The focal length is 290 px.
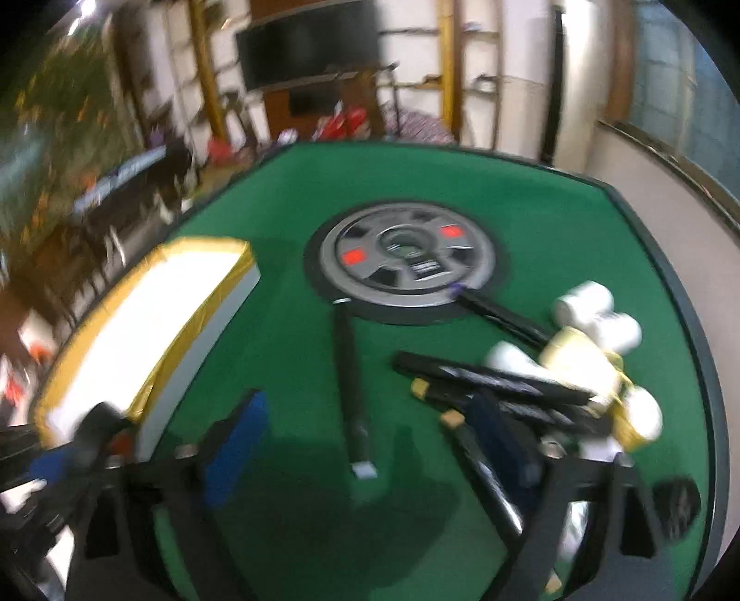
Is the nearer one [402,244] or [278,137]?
[402,244]

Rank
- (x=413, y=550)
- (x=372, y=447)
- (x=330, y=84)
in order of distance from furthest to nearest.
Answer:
(x=330, y=84) > (x=372, y=447) > (x=413, y=550)

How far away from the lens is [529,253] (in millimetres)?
300

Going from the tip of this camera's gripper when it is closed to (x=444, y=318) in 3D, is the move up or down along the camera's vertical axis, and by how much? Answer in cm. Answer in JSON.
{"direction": "up", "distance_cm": 3.0}

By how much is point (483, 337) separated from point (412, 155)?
0.475m

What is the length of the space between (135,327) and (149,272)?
0.094 metres

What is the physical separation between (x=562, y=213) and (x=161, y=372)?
1.816ft

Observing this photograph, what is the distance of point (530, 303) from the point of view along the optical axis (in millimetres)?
248

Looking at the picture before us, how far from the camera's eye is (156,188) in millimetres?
1273

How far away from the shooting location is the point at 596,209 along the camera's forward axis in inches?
15.06

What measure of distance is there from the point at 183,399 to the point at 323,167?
0.494m

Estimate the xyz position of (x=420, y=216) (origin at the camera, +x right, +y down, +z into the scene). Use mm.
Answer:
(70, -127, 360)

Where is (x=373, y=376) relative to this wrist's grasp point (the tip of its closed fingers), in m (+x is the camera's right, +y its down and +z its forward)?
(0.002, 0.013, 0.084)

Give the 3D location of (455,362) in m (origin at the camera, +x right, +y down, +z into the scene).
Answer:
(0.059, 0.035, 0.185)

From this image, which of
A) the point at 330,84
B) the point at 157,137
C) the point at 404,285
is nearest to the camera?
the point at 404,285

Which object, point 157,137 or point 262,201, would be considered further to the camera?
point 157,137

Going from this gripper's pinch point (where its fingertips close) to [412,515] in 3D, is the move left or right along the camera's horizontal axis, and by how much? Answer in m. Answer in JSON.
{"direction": "right", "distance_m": 0.027}

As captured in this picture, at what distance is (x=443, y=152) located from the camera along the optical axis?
0.551 metres

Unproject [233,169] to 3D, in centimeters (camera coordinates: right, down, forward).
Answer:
(-116.9, -123.2, 203.6)

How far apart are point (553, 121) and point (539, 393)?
1939mm

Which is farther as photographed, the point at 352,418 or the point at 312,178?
the point at 312,178

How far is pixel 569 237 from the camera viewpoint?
321 millimetres

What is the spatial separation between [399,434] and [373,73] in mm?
1625

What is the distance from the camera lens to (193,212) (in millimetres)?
455

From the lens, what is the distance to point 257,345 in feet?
0.787

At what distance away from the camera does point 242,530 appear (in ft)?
0.443

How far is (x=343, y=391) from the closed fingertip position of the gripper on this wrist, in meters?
0.071
